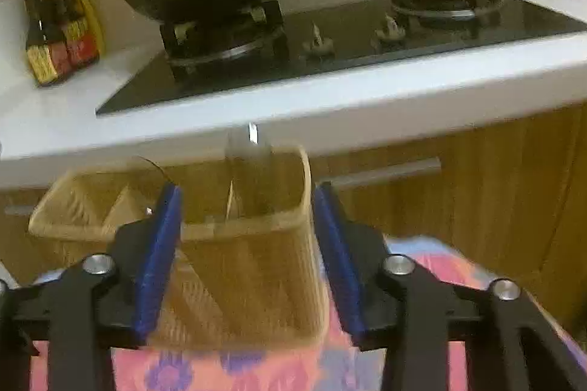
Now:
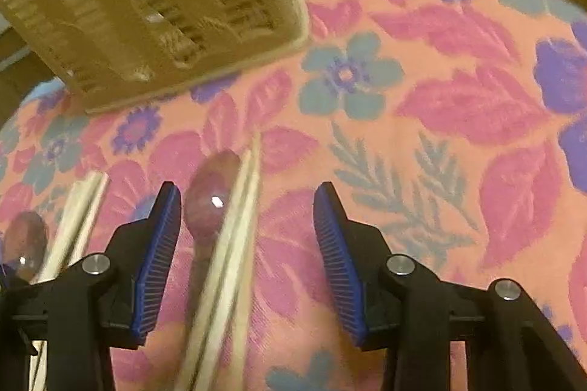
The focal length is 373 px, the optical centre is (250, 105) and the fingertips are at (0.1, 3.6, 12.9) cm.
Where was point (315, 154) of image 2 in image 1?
out of view
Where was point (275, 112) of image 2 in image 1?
out of view
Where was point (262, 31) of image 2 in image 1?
[289, 329]
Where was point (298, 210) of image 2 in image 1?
out of view
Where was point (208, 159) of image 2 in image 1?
out of view
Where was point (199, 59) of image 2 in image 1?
[233, 339]
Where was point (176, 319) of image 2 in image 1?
out of view
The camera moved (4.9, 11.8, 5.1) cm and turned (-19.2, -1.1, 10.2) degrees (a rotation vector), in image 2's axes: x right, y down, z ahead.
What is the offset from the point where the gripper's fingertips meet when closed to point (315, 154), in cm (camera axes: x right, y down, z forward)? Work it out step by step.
Same point in image 1: out of view, so can't triangulate
Depth ≈ 17.5 cm
Right of the camera = (x - centre x) × depth / focal length = (315 - 250) × 17.5 / 373 = 3.0 cm
Down from the camera = (y - centre y) × depth / focal length = (154 - 105) × 17.5 / 373 = 2.3 cm
Offset = (right, down, depth) - fingertips = (3.0, 2.3, 17.5) - (0.1, 3.6, 12.9) = (2.9, -1.3, 4.6) cm
Between the fingers? no
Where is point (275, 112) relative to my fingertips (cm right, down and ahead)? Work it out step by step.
Same point in image 1: out of view, so can't triangulate
Depth ≈ 20.4 cm
Right of the camera = (x - centre x) × depth / focal length = (275 - 250) × 20.4 / 373 = 1.4 cm
Down from the camera = (y - centre y) × depth / focal length = (112 - 105) × 20.4 / 373 = 0.4 cm
Offset = (right, down, depth) - fingertips = (1.4, 0.4, 20.4) - (0.1, 3.6, 12.9) = (1.3, -3.2, 7.5) cm
Between the fingers? no
